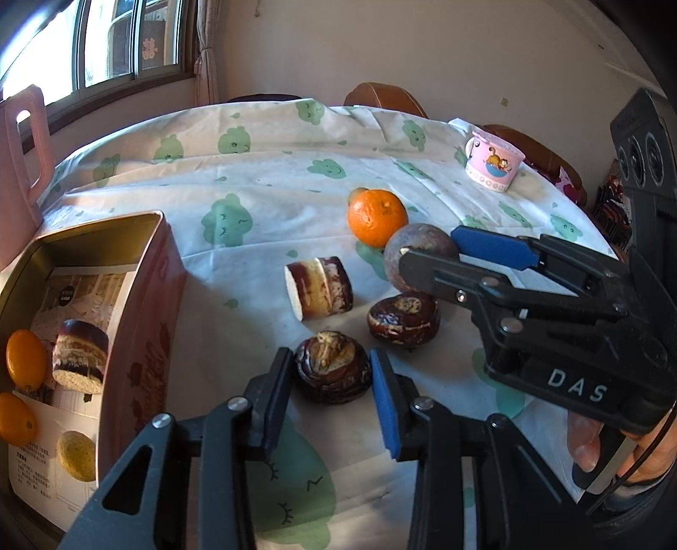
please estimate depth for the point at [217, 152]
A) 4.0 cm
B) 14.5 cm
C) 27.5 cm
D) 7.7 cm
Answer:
C)
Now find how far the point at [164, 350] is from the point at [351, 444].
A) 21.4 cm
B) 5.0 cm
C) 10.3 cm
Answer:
C)
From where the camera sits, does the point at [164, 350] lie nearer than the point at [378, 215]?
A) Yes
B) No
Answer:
A)
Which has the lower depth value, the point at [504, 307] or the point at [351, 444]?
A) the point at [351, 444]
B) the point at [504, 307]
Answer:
B)
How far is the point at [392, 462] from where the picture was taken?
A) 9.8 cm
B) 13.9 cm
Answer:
A)
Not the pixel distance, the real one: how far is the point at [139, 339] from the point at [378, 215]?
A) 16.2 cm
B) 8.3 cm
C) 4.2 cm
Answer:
A)
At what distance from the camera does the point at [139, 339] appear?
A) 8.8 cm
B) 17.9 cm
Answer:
A)
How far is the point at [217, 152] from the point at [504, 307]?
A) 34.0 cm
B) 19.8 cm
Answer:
A)
